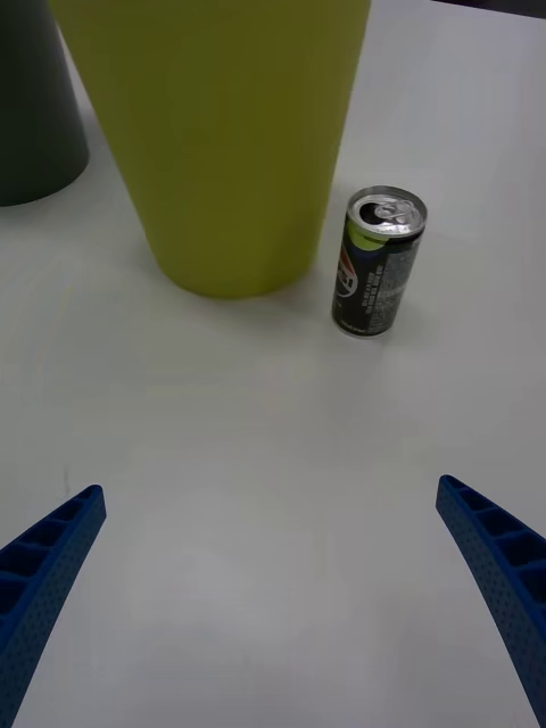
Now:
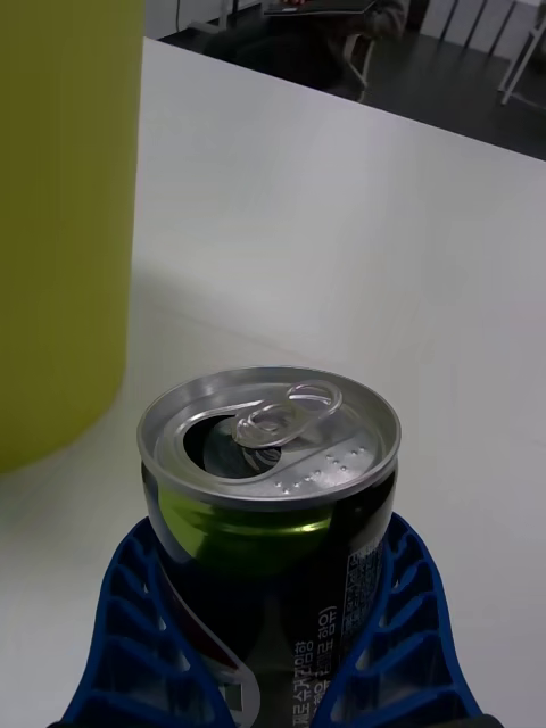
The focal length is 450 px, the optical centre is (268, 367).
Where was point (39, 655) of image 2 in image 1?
[293, 380]
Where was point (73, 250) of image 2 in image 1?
[322, 145]
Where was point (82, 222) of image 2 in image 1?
[329, 128]
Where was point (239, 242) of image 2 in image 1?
[392, 155]
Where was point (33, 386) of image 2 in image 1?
[285, 234]
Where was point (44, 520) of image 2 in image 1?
[284, 321]
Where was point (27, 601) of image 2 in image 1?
[282, 356]
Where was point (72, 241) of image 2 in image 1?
[323, 139]
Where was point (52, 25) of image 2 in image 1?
[345, 23]
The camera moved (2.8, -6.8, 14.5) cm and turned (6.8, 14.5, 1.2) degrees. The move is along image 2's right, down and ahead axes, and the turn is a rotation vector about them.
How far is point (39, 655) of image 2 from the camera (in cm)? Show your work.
In image 1: (293, 380)
Lens distortion: too large to triangulate
Depth by eye: about 17.9 cm
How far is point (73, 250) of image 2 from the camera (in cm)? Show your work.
In image 1: (322, 145)
Lens distortion: small
With the camera's turn undone = (322, 145) rotated by (-6.8, -14.5, -1.2) degrees = (204, 208)
Parallax in x = 204 - 73 = 131 px
Pixels from centre = 204 - 268 = -64 px
Depth = (focal length * move right - pixels from centre * move ahead) / parallax = (450 * 2.8 - (-64) * 14.5) / 131 = (1260 - (-928)) / 131 = 2188 / 131 = 16.7 cm
